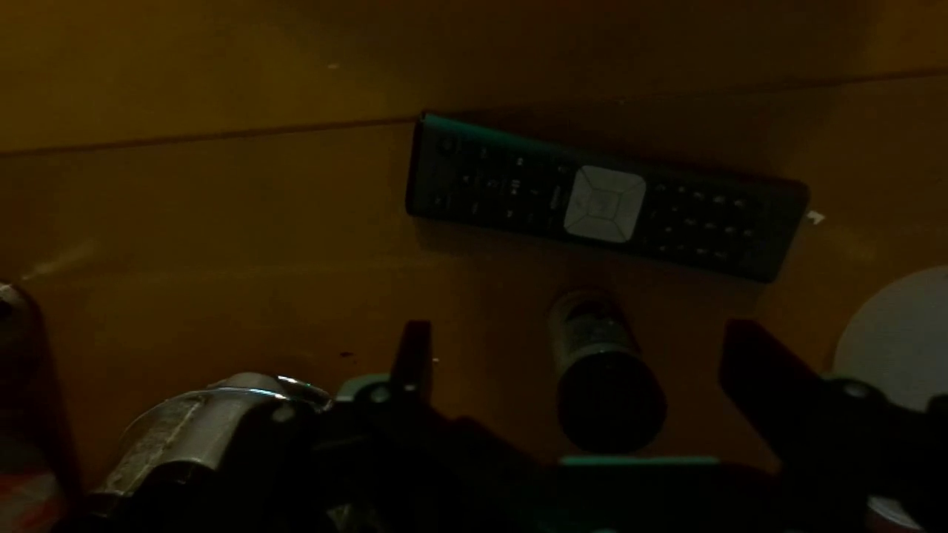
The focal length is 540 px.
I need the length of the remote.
Approximately 0.187 metres.
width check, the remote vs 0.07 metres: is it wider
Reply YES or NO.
NO.
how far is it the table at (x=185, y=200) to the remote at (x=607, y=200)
Approximately 0.229 metres.
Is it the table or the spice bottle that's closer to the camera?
The spice bottle.
